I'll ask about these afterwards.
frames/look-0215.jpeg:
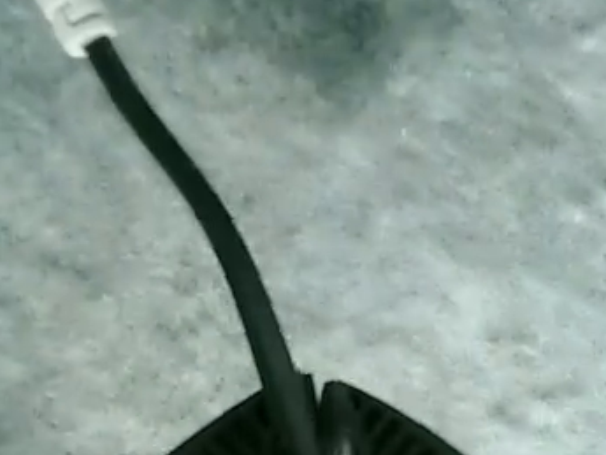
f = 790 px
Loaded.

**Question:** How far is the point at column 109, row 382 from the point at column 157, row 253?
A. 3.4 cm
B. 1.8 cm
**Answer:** A

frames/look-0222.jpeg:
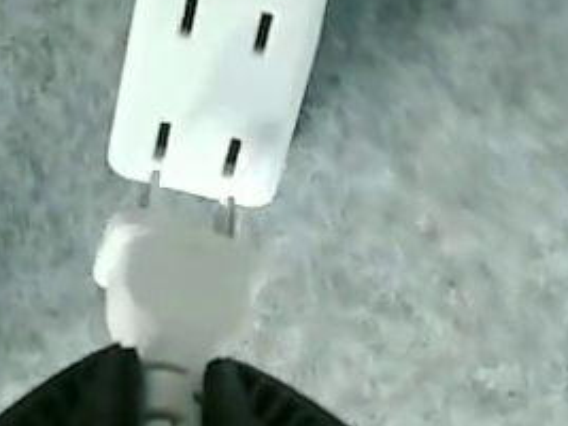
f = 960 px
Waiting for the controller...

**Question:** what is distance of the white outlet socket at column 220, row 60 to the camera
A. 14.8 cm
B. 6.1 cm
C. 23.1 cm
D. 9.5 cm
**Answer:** A

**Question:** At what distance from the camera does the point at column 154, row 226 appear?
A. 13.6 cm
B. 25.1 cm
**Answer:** A

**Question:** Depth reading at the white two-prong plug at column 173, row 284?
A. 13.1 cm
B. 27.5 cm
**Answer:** A

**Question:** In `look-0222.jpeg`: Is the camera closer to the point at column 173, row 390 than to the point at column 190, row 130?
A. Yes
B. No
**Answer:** A

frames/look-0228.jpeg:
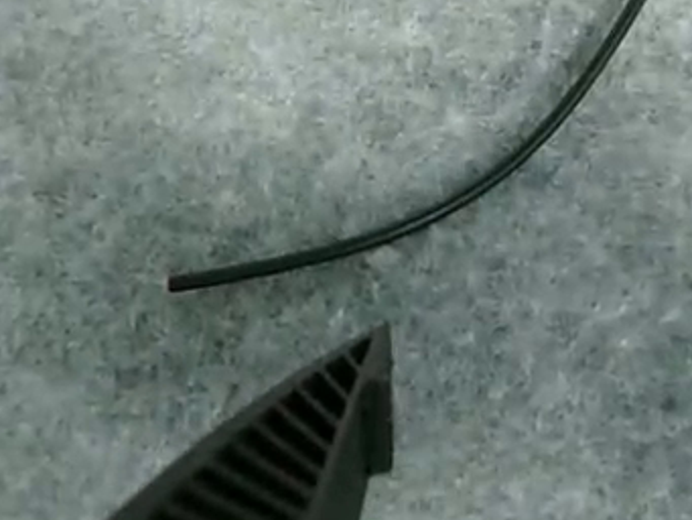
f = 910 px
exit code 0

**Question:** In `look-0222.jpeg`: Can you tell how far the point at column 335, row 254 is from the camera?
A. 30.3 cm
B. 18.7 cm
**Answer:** B

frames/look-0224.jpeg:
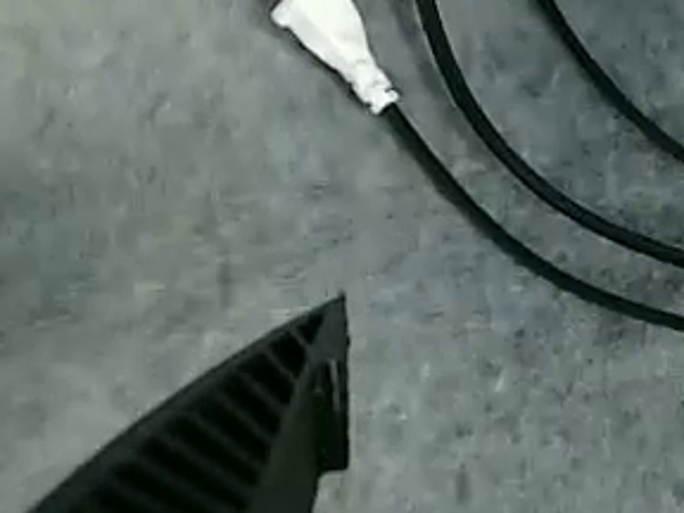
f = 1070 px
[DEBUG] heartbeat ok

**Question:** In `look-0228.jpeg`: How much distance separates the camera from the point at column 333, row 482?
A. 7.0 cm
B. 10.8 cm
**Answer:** B

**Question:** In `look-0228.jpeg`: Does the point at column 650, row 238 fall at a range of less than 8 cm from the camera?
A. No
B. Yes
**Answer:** A

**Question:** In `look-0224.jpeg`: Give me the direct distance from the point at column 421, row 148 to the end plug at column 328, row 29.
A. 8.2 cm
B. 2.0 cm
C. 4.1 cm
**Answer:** C

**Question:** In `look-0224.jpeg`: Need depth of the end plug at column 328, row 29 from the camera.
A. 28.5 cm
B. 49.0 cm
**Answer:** A

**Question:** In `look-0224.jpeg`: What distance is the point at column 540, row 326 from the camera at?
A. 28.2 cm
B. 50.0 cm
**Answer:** A

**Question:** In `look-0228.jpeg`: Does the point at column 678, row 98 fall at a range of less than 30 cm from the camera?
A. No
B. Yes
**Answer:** B

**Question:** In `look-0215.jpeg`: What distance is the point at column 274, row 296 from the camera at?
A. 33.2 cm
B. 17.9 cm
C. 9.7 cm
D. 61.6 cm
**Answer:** B

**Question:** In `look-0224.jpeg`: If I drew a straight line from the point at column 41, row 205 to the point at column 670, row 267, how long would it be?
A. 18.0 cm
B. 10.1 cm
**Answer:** A

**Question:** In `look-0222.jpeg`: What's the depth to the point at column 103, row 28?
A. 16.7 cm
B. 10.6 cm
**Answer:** A

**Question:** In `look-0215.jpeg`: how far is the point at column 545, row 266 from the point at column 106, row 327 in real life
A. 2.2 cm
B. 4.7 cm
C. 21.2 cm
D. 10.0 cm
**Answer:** D

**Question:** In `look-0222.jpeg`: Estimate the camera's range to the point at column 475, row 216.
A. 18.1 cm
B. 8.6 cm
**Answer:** A

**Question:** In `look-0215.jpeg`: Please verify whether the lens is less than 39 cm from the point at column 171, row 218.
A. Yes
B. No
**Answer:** A

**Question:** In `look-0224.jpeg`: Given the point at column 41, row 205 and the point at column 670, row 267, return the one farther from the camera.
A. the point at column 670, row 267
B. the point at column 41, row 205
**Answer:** B

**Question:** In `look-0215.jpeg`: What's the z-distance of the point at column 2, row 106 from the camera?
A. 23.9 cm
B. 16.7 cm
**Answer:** B

